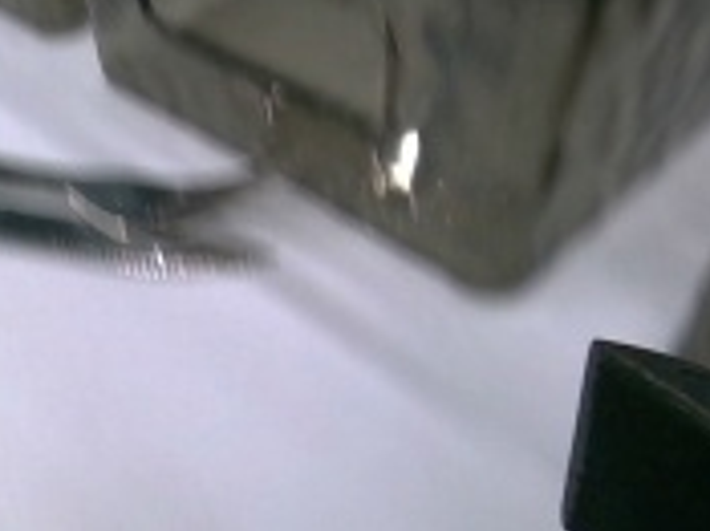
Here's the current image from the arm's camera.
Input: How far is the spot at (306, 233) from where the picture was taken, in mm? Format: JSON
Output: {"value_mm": 222}
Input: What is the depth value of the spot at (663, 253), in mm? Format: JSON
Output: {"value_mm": 219}
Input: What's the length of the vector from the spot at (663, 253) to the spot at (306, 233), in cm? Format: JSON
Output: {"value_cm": 8}
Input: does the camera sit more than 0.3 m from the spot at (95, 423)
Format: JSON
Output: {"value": false}
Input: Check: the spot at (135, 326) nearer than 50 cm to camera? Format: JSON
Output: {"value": true}
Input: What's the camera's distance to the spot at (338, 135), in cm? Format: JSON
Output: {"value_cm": 21}
